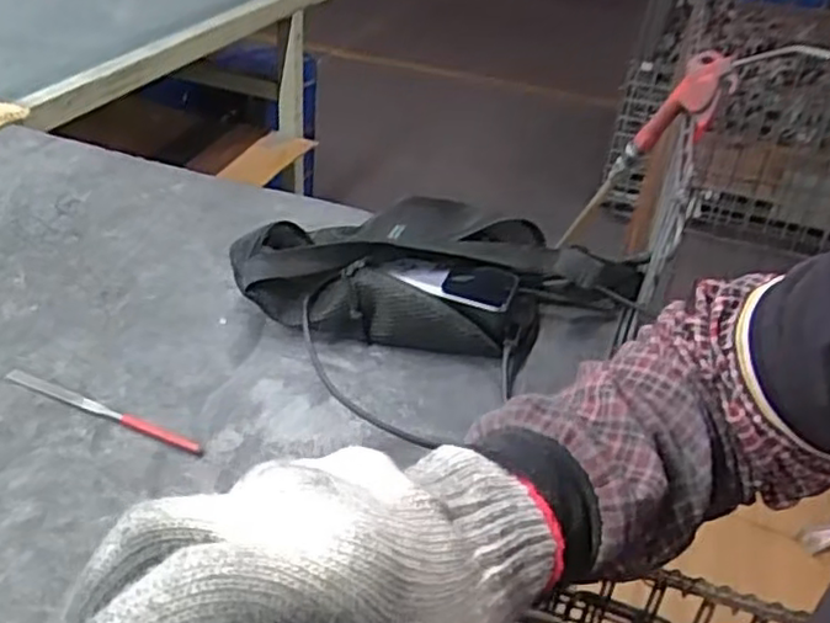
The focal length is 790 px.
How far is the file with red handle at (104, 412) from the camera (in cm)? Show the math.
Edge pixels: (7, 372), (203, 451)
Actual span ~ 15.5 cm
Span in pixels = sqrt((203 - 7)**2 + (451 - 372)**2) = 211 px
Depth = focal length * actual span / span in pixels = 790 * 15.5 / 211 = 58.0 cm
